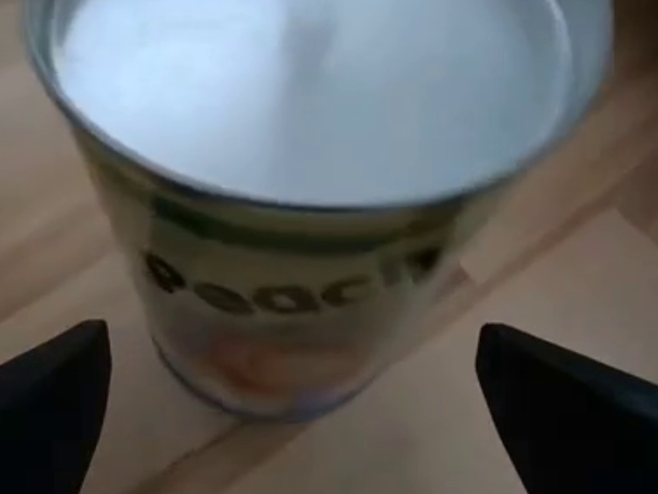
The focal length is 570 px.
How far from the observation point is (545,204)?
0.574 feet

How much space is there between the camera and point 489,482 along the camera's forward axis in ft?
0.444

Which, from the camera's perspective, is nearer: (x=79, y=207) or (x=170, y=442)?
(x=170, y=442)

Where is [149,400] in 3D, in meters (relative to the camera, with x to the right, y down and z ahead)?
(-0.043, 0.037, 0.131)

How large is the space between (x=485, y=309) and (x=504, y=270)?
0.54 inches

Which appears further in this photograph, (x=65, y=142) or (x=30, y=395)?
(x=65, y=142)

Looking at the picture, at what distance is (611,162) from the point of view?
187 mm

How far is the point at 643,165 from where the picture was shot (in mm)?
188

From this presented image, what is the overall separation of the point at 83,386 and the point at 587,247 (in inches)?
5.55

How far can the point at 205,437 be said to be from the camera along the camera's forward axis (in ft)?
0.424

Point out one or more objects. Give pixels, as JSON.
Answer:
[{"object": "ninth can", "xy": [321, 146]}]

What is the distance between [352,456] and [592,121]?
0.133 meters

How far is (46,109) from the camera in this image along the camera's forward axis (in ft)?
0.537

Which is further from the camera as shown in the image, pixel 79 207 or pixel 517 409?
pixel 79 207

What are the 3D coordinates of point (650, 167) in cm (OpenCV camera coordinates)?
(9.8, -2.4, 18.8)

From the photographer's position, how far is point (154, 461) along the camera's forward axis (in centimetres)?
12.5

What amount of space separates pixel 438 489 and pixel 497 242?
6.9 cm

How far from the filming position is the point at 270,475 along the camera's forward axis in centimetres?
12.8
